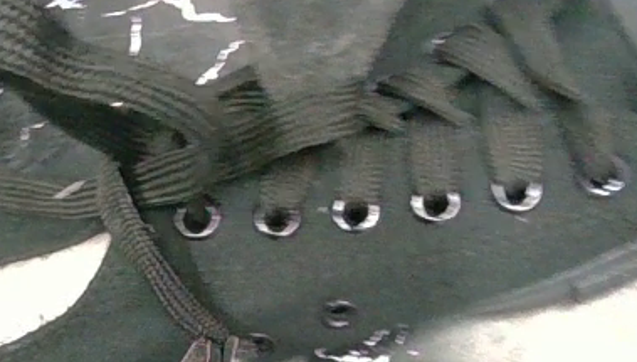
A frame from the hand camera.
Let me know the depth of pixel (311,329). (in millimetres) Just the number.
156
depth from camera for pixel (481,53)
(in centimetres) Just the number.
16.2
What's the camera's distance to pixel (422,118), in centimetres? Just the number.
15.8
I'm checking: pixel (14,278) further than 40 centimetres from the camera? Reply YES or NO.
NO.
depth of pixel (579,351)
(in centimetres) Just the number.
18.3
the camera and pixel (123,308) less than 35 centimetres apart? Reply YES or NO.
YES.
